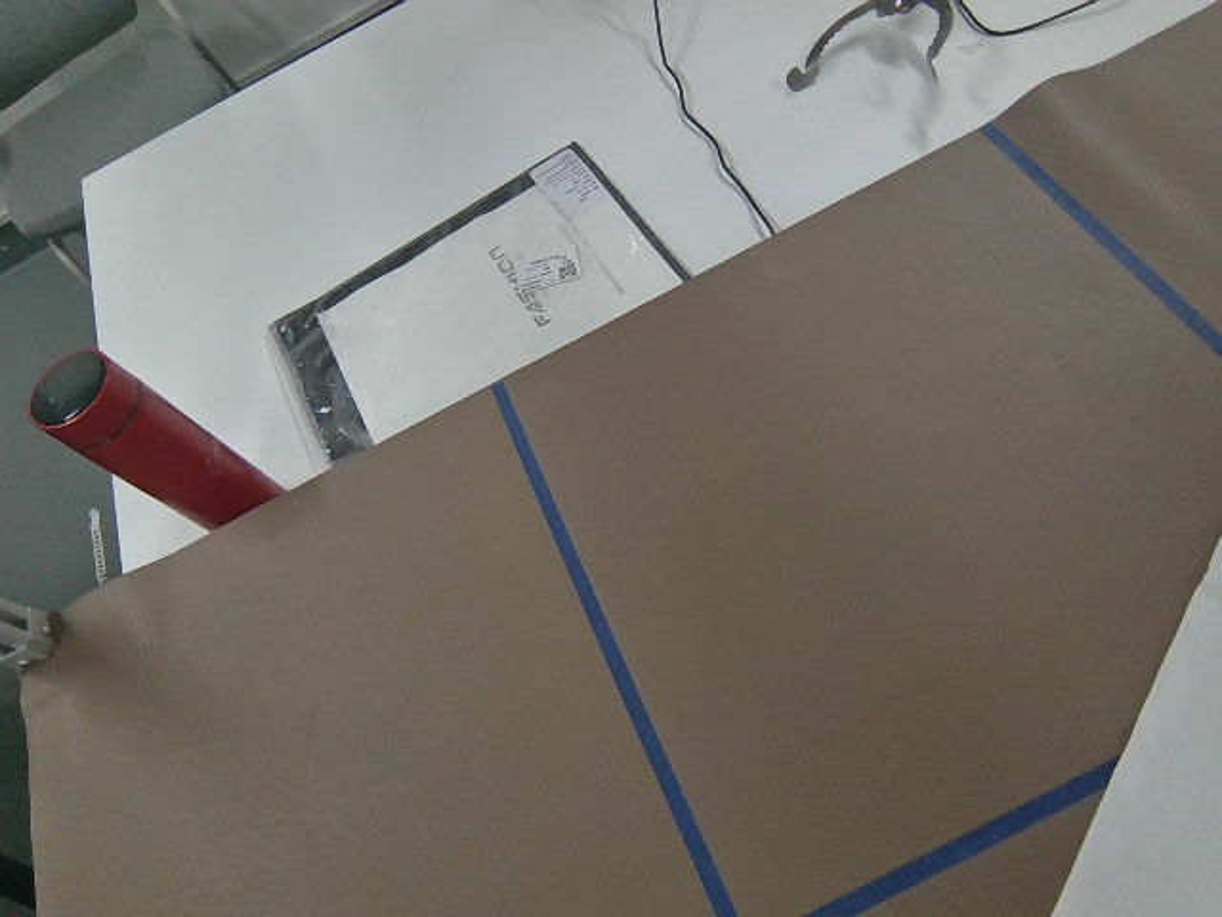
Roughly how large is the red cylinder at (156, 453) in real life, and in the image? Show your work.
True size ≈ 16.2 cm
Edge pixels: (46, 372), (238, 514)
Size in pixels = √((238 - 46)² + (514 - 372)²) = 239 px
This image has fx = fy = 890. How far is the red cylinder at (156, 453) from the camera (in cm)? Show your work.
Distance from the camera = focal length × true size / size in pixels = 890 × 16.2 / 239 = 60.3 cm
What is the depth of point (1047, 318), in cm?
55.8
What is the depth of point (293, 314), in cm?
89.4
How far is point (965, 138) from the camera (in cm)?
63.9
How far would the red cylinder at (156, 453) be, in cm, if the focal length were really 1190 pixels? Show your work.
Distance from the camera = focal length × true size / size in pixels = 1190 × 16.2 / 239 = 80.7 cm
